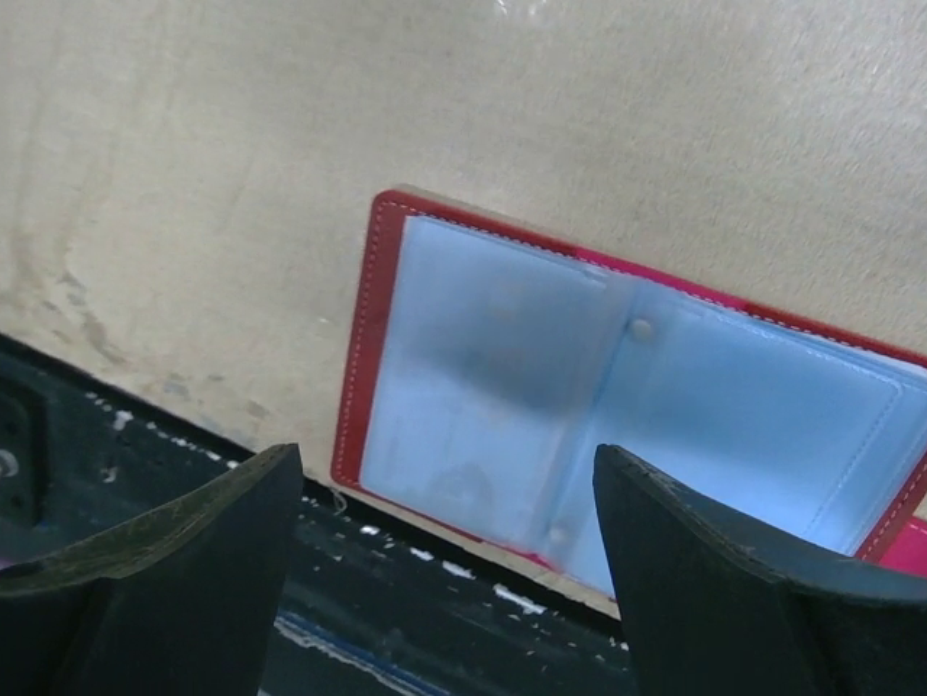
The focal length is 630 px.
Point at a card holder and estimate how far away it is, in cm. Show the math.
Location: (538, 354)
Opposite edges: (353, 344), (892, 516)
Apparent span = √((892 - 353)² + (516 - 344)²) = 566 px
True span ≈ 15.4 cm
Depth = focal length · true span / apparent span = 630 · 15.4 / 566 = 17.1 cm
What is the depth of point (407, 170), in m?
0.175
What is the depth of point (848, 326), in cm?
15.2
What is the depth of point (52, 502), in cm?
28.2
